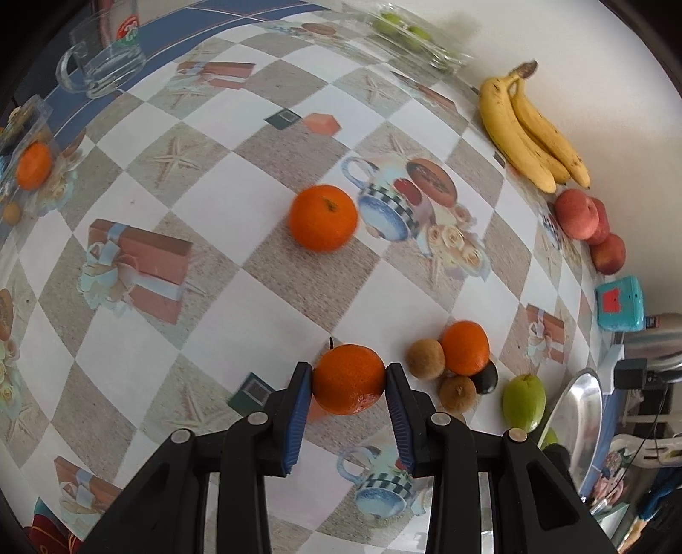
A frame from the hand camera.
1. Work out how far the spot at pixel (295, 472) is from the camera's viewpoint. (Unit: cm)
13.0 cm
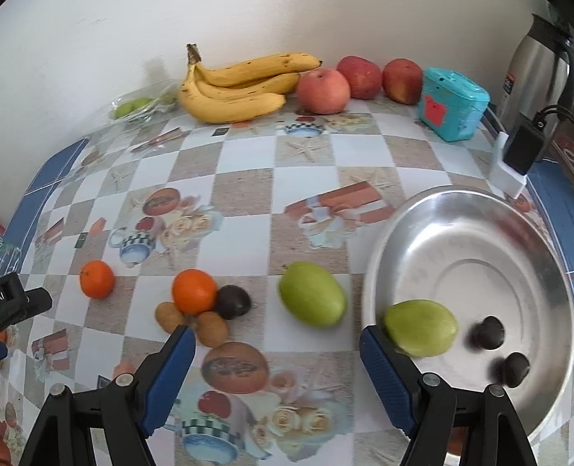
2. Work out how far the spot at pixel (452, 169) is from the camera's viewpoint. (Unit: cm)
24.9 cm
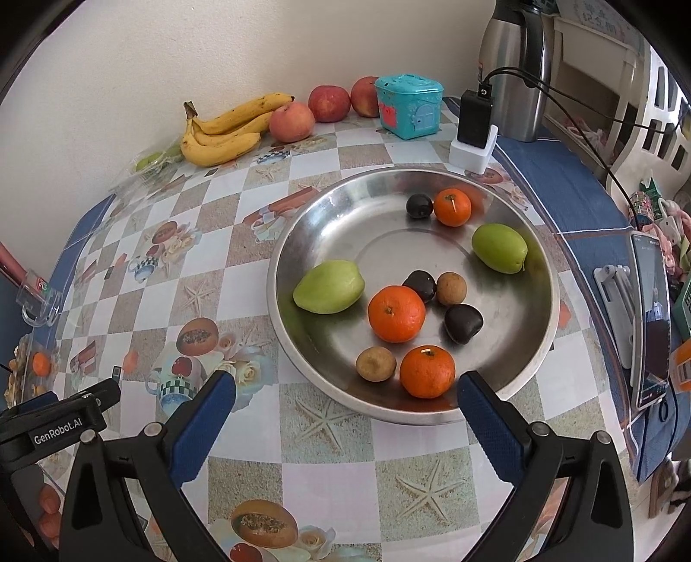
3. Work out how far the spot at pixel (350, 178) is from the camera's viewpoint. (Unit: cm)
24.2 cm
